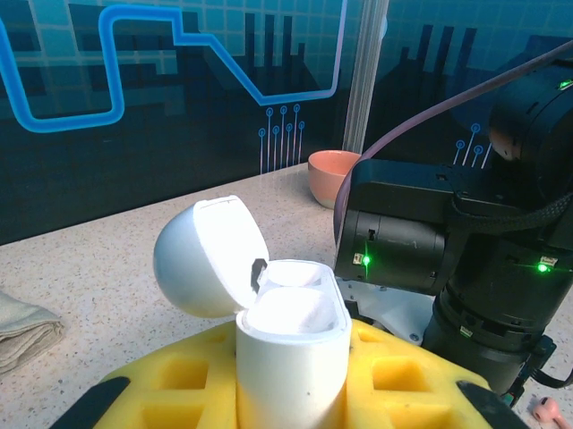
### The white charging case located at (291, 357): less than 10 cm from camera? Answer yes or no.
yes

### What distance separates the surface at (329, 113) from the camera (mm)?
Roughly 812 mm.

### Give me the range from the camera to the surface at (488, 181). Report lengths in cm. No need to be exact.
It's roughly 18 cm from the lens.

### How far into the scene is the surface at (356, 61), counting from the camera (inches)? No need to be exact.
Its depth is about 31 in.

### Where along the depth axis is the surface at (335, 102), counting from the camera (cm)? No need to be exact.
It's about 81 cm away.

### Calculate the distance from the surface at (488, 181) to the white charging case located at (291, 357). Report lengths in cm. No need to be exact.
roughly 17 cm

